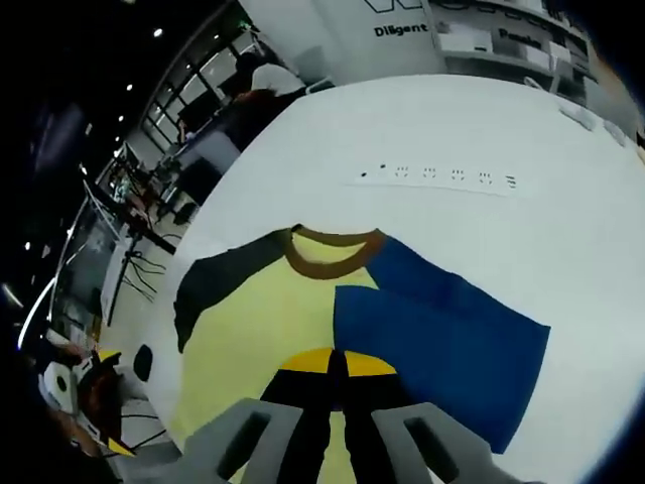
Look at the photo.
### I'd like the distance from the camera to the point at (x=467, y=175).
0.244 m

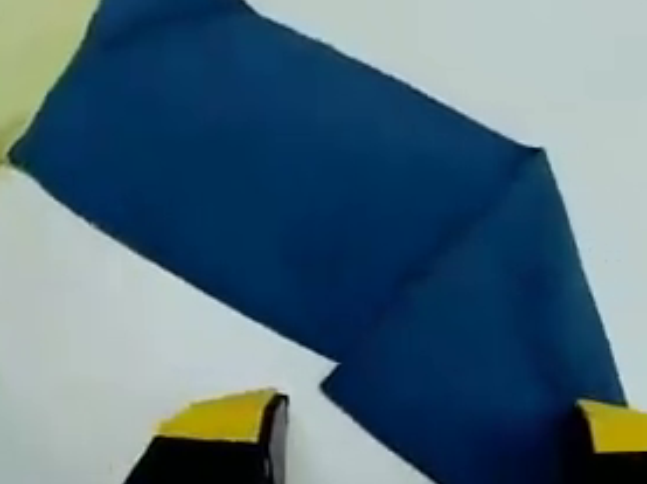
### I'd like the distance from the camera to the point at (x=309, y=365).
0.137 m

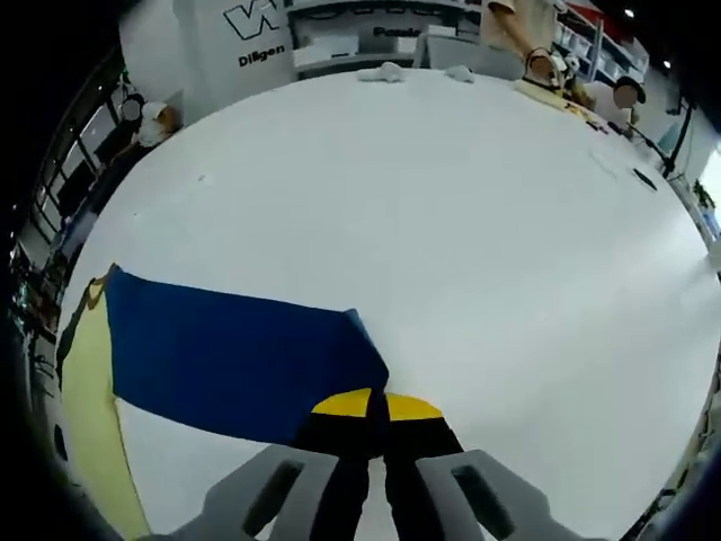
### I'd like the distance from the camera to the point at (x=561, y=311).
0.140 m

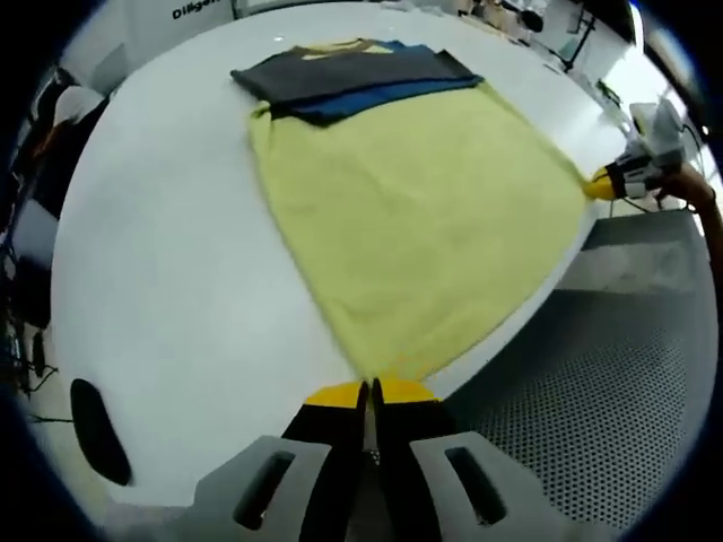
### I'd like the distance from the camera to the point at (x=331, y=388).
0.099 m

